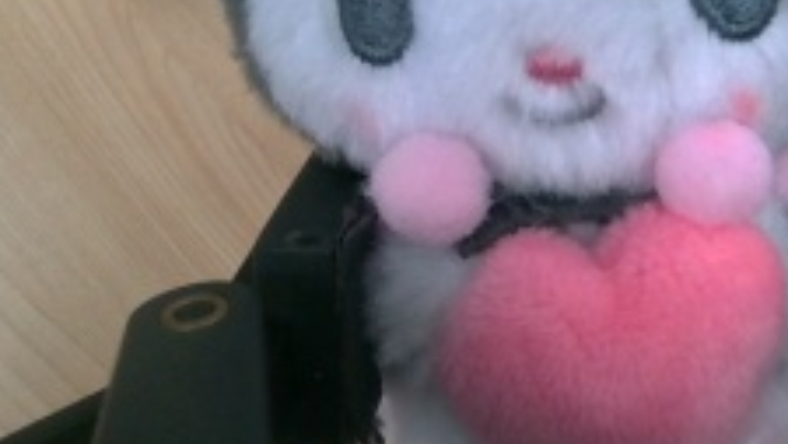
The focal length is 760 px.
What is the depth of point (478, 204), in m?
0.071
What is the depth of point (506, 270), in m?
0.069
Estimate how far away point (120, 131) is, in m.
0.297
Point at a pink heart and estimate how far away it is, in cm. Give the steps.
Location: (611, 344)
Opposite edges: (454, 308), (761, 380)
Apparent size = √((761 − 454)² + (380 − 308)²) = 315 px
Real size ≈ 2.8 cm
Depth = focal length × real size ÷ apparent size = 760 × 2.8 ÷ 315 = 6.8 cm
